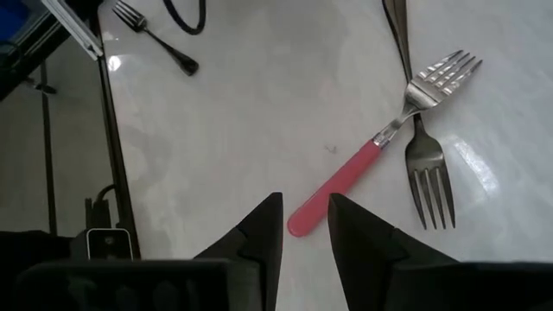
How far off is pixel (469, 219) from whoever took this picture? Reply in plain English.
=> 18.7 centimetres.
Judging from the image, how far is pixel (338, 151) from pixel (414, 111)? Reply in plain English.
=> approx 6.6 centimetres
Looking at this photo, is pixel (414, 111) or pixel (59, 148) farther from where the picture was taken? Reply in plain English.
=> Pixel (59, 148) is the more distant one.
is pixel (44, 43) further away than 110 centimetres from cam
=> No.
I'd like the distance from the camera to pixel (338, 151). Reply in plain English.
=> 23.6 centimetres or so.
Pixel (508, 192) vs pixel (387, 51): is the first one farther from the camera?
=> No.
Straight-line distance, pixel (508, 192) to pixel (387, 51)? Reply in plain English.
=> Roughly 14.0 centimetres.
Compute the norm of the vector from pixel (469, 219) to pixel (59, 148). Reply in plain English.
=> Somewhere around 235.7 centimetres.
